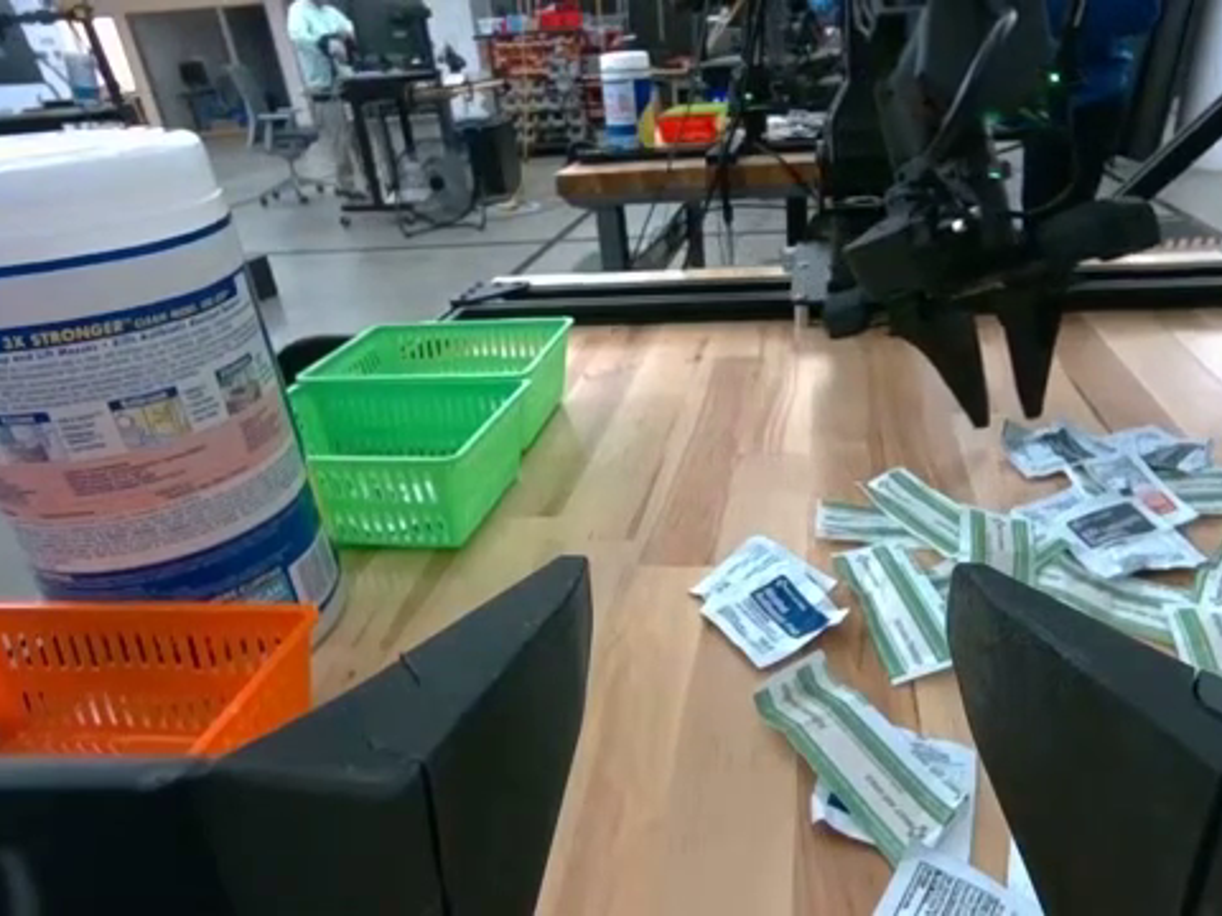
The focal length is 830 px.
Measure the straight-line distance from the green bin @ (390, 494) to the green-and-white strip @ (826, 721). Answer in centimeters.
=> 24.7 cm
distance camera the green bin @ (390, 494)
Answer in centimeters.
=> 41.9 cm
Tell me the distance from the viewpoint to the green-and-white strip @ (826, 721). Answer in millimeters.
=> 306 mm
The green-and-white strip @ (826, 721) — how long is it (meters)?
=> 0.087 m
